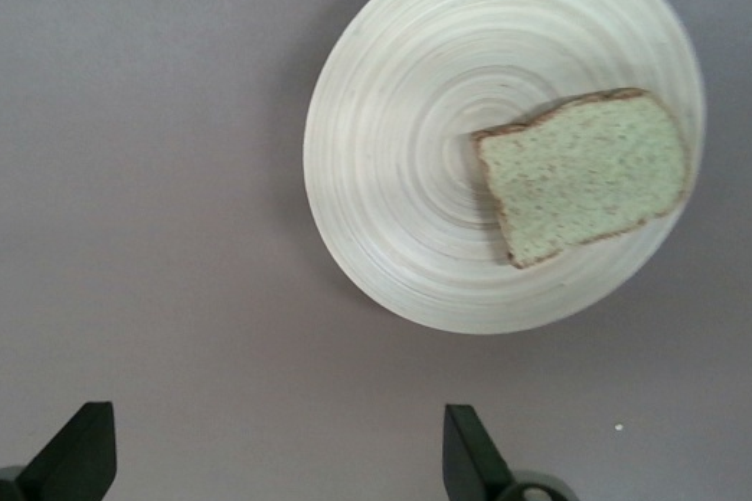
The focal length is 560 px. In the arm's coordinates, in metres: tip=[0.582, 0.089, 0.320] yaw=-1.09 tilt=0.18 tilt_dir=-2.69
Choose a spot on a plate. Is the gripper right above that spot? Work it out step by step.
Plate: at (506, 26)
Going straight down, the gripper lands at: (303, 197)
Error right in the image ≈ 0.155 m
Error up in the image ≈ 0.135 m
Image right, in the arm's axes = (cos(yaw), sin(yaw)) = (cos(-1.09), sin(-1.09)) = (0.462, -0.887)
Image up, in the arm's axes = (-sin(yaw), cos(yaw)) = (0.887, 0.462)
Move = error right × image right + error up × image up = 0.155 × (0.462, -0.887) + 0.135 × (0.887, 0.462) = (0.191, -0.075) m
Goal = tip + move = (0.582, 0.089) + (0.191, -0.075) = (0.773, 0.014) m
Distance to move = √(0.191² + (-0.075)²) = 0.205 m
Lined up (within 0.02 m)? 0.205 ≥ 0.02, so no
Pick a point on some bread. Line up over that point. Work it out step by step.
Bread: at (579, 176)
Going straight down, the gripper lands at: (303, 197)
Error right in the image ≈ 0.215 m
Error up in the image ≈ 0.023 m
Image right, in the arm's axes = (cos(yaw), sin(yaw)) = (cos(-1.09), sin(-1.09)) = (0.462, -0.887)
Image up, in the arm's axes = (-sin(yaw), cos(yaw)) = (0.887, 0.462)
Move = error right × image right + error up × image up = 0.215 × (0.462, -0.887) + 0.023 × (0.887, 0.462) = (0.120, -0.180) m
Goal = tip + move = (0.582, 0.089) + (0.120, -0.180) = (0.702, -0.091) m
Distance to move = √(0.120² + (-0.180)²) = 0.216 m
Lined up before moving (within 0.02 m)? 0.216 ≥ 0.02, so no
